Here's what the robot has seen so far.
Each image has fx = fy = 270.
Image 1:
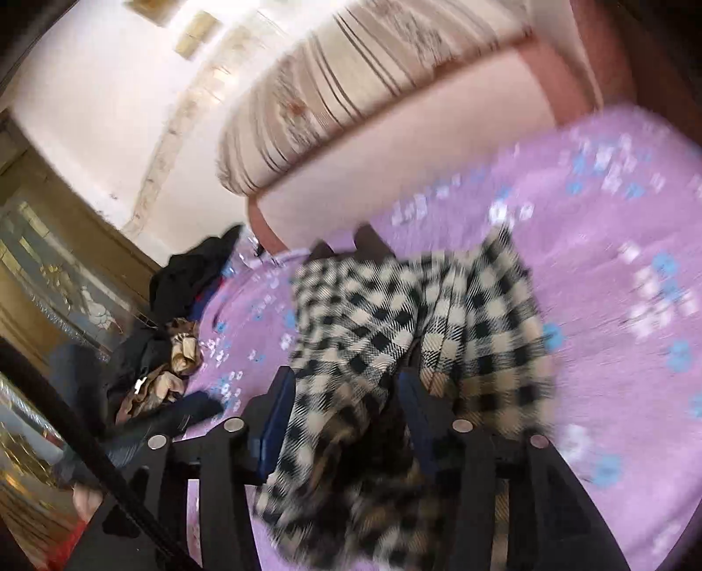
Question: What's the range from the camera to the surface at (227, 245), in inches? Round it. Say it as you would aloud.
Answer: thirty-five inches

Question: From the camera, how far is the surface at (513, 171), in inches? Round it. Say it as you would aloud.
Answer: eleven inches

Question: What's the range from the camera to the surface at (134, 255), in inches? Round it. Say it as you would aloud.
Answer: forty-two inches

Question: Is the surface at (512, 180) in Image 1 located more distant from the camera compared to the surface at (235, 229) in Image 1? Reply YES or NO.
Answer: NO

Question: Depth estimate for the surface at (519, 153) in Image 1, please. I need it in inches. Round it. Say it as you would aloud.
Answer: twelve inches

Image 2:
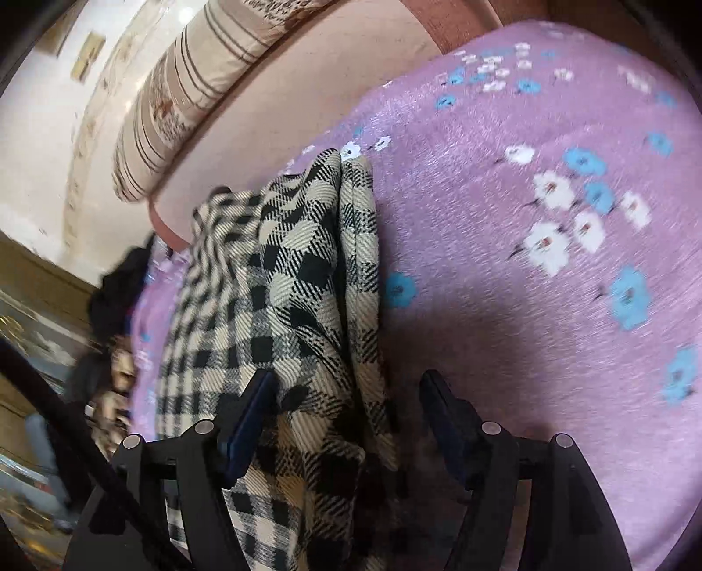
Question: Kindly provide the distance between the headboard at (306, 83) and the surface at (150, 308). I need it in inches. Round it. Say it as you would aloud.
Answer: twenty-five inches

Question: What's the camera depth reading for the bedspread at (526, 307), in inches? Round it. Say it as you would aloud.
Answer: four inches

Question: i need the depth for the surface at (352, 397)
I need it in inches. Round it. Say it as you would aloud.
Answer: four inches

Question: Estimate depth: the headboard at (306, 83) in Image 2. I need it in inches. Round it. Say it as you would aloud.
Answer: twelve inches

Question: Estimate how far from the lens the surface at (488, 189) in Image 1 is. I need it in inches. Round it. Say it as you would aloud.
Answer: twelve inches

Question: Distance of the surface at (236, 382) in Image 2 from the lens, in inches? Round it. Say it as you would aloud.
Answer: five inches

